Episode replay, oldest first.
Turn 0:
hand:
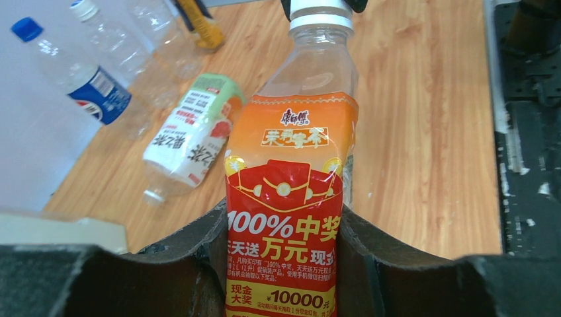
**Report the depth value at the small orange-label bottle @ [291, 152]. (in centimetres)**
About 9.9 centimetres.

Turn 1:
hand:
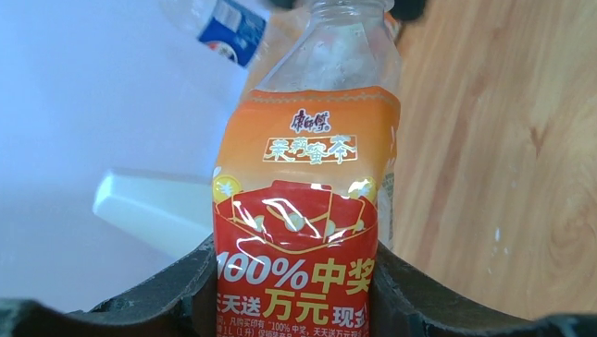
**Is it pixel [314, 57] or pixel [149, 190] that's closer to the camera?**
Pixel [314, 57] is nearer the lens.

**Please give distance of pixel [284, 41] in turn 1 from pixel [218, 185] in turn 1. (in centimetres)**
The distance is about 50.8 centimetres.

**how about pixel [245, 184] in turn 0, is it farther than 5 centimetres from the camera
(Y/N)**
Y.

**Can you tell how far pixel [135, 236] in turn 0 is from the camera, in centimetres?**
It's about 42.9 centimetres away.

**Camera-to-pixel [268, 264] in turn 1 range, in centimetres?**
Depth: 9.6 centimetres.

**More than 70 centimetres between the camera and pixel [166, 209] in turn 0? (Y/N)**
N.

